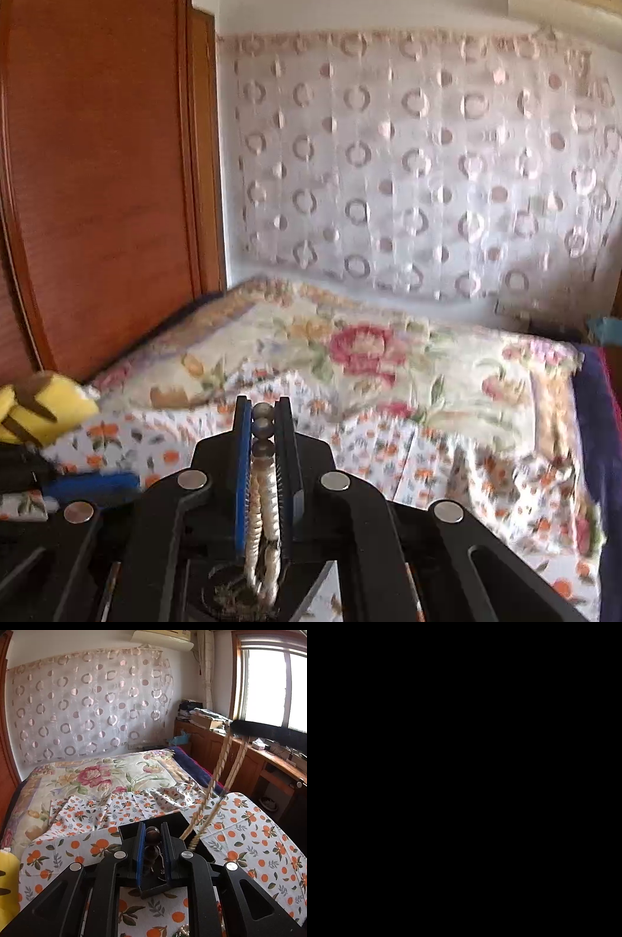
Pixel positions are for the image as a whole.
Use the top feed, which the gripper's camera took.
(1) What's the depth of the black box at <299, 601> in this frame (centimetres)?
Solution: I'd say 21.0 cm.
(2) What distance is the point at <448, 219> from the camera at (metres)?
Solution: The camera is 1.836 m from the point at <448, 219>.
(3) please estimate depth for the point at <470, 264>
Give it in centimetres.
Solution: The point at <470, 264> sits about 187.9 cm away.
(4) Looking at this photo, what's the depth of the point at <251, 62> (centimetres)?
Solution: 182.8 cm from the camera.
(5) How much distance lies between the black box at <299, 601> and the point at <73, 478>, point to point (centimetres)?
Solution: I'd say 18.6 cm.
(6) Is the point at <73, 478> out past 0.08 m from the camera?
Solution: yes
